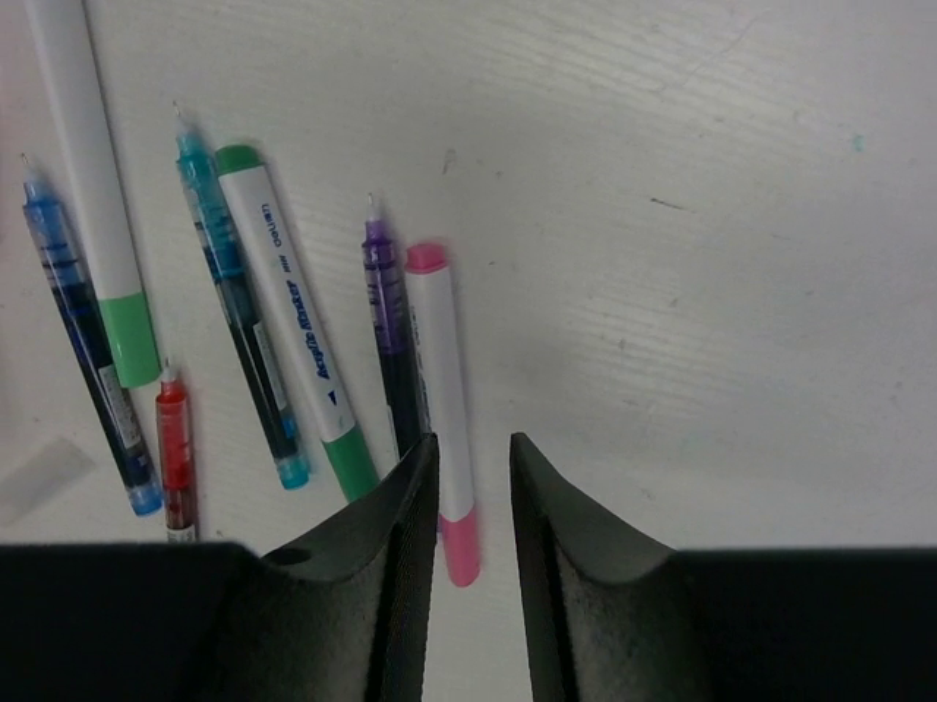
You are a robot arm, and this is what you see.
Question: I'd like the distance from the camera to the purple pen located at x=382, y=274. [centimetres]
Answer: 17.0 centimetres

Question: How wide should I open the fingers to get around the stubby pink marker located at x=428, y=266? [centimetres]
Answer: 1.2 centimetres

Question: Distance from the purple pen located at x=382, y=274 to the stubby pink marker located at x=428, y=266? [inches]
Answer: 0.5 inches

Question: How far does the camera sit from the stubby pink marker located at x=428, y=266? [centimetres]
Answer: 16.8 centimetres

